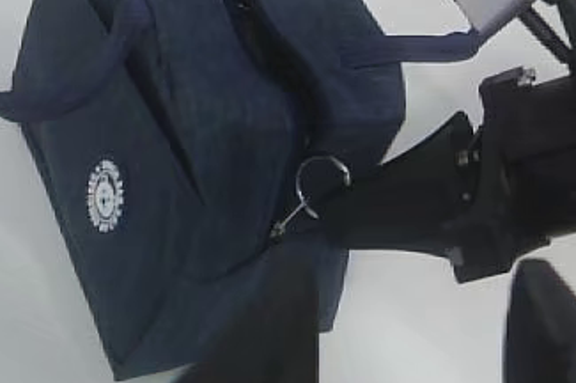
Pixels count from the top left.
how far forward must the claw go to be level with the lunch bag at (165, 103)
A: 46.3 cm
B: 23.0 cm
B
The lunch bag at (165, 103) - right of the hand or not?
A: No
B: Yes
A
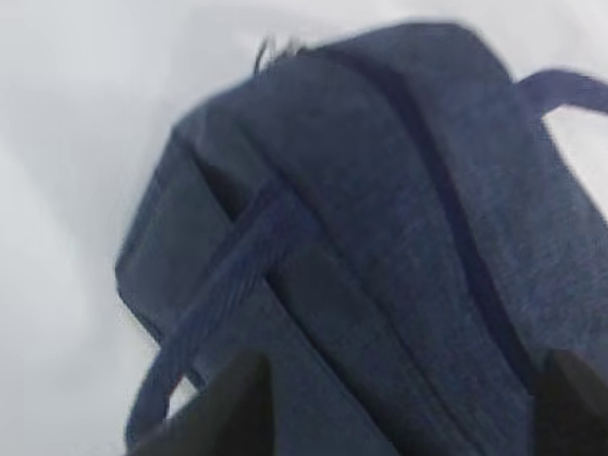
how far forward must the claw go to be level with the bag at (407, 220)
A: 5.8 cm
B: 30.0 cm
C: 17.3 cm
D: 10.0 cm
D
